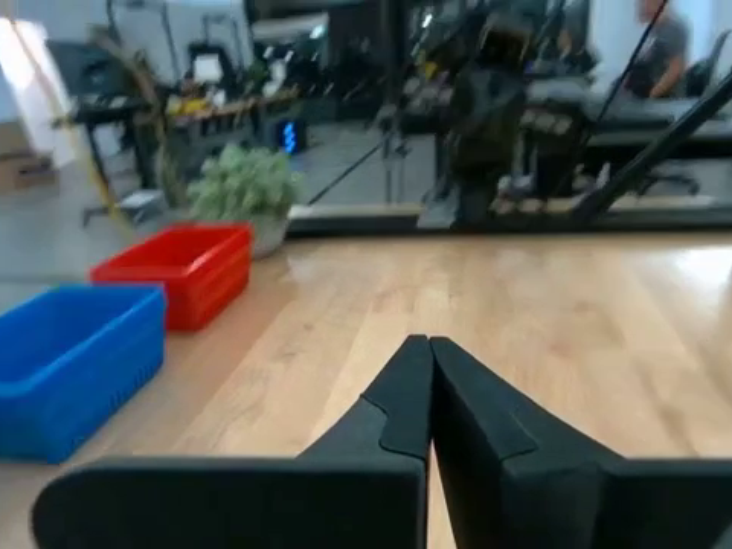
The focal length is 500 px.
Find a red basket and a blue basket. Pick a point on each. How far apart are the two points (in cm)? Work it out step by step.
Red basket: pixel (195, 276), depth ≈ 47.8 cm
Blue basket: pixel (19, 388), depth ≈ 29.8 cm
Difference in the image plane ≈ 8.0 cm
Depth difference = 47.8 - 29.8 = 18.0 cm
Distance = sqrt(difference in the image plane^2 + depth difference^2) = sqrt(8.0^2 + 18.0^2) = 19.7 cm
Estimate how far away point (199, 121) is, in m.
4.05
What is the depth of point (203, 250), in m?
0.60
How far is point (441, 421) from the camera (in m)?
0.09
